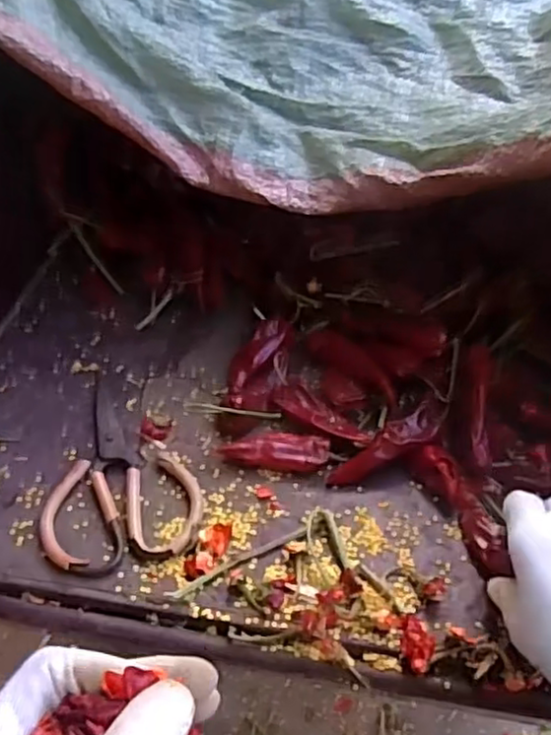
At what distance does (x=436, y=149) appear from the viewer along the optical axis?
49.5 centimetres

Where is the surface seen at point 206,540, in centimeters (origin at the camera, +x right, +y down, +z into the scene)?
(-4.6, 11.6, 44.3)

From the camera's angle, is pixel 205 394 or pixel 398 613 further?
pixel 205 394

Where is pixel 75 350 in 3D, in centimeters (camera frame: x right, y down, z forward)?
(-17.7, -1.4, 60.7)

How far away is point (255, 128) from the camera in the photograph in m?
0.566

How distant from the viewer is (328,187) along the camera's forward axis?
0.534 metres

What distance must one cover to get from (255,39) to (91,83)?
0.168 metres

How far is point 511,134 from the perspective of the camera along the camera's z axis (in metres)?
0.459

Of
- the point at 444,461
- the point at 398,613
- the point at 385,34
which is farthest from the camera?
the point at 385,34

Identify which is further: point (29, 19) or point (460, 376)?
point (29, 19)

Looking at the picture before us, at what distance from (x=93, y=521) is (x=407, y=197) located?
1.050 feet

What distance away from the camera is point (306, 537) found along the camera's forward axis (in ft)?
1.483

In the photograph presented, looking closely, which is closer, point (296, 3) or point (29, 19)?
point (29, 19)

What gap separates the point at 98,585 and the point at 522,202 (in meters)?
0.512

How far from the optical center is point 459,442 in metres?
0.492

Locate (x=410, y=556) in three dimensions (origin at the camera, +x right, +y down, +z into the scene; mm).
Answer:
(91, 128, 447)

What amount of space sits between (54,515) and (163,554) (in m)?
0.087

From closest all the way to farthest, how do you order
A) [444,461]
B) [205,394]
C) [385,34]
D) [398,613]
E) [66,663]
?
[66,663]
[398,613]
[444,461]
[205,394]
[385,34]

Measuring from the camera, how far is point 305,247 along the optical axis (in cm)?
62.5

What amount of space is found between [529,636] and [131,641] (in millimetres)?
240

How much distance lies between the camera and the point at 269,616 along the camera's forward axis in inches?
16.27

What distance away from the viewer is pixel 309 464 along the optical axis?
1.619 feet

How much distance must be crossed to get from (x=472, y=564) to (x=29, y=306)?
0.457m
